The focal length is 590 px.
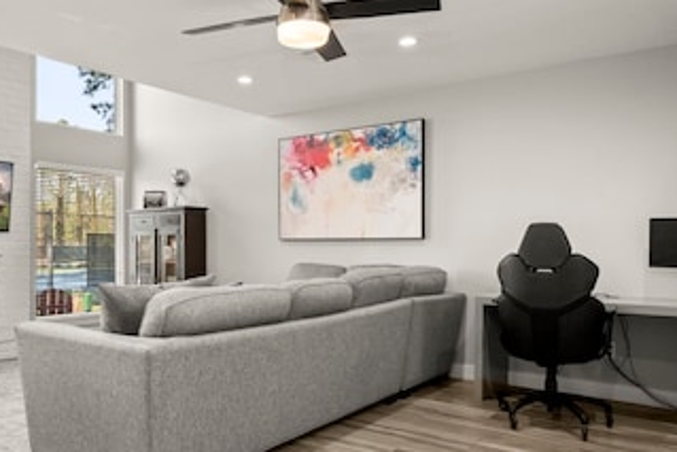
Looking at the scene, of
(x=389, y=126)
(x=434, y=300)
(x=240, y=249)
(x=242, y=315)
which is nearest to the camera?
(x=242, y=315)

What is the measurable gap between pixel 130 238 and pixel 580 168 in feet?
15.8

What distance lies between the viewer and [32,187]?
586 cm

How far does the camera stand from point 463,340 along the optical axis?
5029 mm

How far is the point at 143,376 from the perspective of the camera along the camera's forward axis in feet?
7.15

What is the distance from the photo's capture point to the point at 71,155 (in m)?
6.41

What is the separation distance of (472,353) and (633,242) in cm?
144

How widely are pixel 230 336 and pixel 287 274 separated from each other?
336 cm

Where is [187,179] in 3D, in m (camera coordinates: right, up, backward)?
(-1.78, 0.53, -6.72)

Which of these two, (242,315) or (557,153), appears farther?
(557,153)

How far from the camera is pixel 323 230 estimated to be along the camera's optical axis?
580 cm

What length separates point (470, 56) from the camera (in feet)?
14.9

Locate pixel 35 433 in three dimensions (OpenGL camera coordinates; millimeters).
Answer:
(-1466, -1005, -2616)

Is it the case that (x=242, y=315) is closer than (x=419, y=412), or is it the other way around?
(x=242, y=315)

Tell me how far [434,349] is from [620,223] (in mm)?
1600

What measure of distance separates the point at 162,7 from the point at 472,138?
9.11 ft

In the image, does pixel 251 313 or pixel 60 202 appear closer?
pixel 251 313

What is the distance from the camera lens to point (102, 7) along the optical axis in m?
3.42

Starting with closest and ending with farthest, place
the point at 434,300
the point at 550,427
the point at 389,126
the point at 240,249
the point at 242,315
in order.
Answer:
the point at 242,315 < the point at 550,427 < the point at 434,300 < the point at 389,126 < the point at 240,249

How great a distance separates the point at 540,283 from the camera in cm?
366

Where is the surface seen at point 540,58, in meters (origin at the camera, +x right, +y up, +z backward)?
(1.44, 1.22, -4.66)

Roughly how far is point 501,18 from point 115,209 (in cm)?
506

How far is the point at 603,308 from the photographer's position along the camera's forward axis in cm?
369
